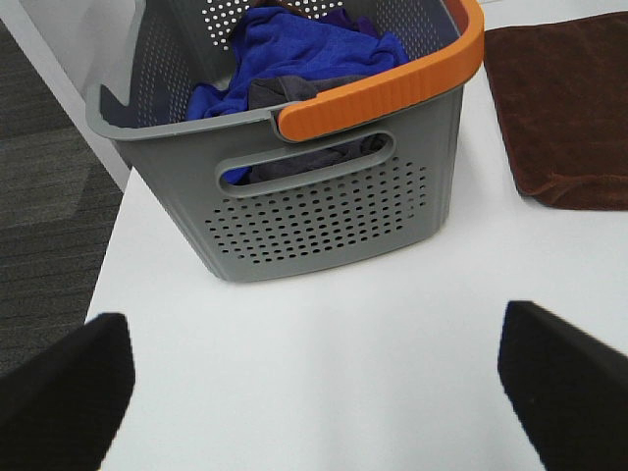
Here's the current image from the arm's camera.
(1) Give the distance from the end effector fingertips to the grey basket at 367,206.
(A) 45.0 centimeters
(B) 25.7 centimeters
Solution: B
(2) In your own frame, how far and which ways do you need to move to touch the grey cloth at 267,92?
(A) left 4.1 centimeters, up 1.1 centimeters, forward 41.9 centimeters
(B) right 4.1 centimeters, up 1.1 centimeters, forward 41.9 centimeters
Solution: A
